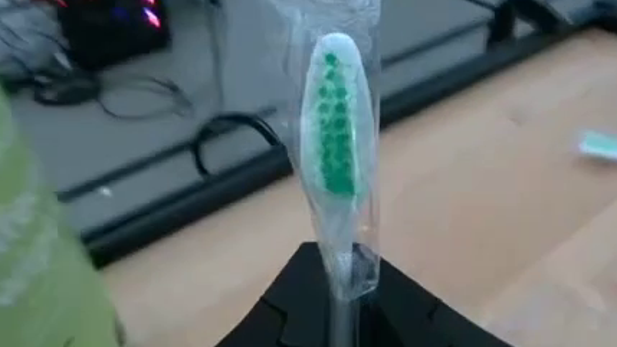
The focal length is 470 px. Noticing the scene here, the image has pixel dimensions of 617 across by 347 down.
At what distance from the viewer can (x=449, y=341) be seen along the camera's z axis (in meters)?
0.063

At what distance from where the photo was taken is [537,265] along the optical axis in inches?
11.45

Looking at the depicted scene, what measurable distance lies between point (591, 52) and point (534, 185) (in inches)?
9.20

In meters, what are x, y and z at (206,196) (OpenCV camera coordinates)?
(-0.071, 0.016, 0.320)

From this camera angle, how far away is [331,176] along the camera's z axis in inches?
3.61

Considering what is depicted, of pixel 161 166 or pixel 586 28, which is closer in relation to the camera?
pixel 586 28

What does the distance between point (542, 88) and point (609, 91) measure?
57 millimetres

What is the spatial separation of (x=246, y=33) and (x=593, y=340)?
2.410 meters

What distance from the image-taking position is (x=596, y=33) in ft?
1.700

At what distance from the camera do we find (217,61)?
88.61 inches

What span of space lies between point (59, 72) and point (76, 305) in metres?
2.345

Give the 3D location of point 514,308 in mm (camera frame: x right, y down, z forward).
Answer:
(117, 77, 269)

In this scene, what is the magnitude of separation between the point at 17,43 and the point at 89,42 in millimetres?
507

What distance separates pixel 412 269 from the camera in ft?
0.952

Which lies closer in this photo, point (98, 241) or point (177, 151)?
point (98, 241)

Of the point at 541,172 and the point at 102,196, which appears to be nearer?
the point at 541,172

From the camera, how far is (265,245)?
30.6 centimetres

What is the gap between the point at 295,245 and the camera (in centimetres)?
30.6

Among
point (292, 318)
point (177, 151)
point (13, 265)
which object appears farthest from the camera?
point (177, 151)

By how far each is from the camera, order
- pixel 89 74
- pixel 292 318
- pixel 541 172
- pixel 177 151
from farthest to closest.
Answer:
pixel 89 74 > pixel 177 151 > pixel 541 172 > pixel 292 318

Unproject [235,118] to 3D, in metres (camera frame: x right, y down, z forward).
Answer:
(-0.229, -0.169, 1.443)

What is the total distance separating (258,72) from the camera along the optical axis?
7.116 feet

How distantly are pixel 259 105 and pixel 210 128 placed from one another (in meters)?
0.559
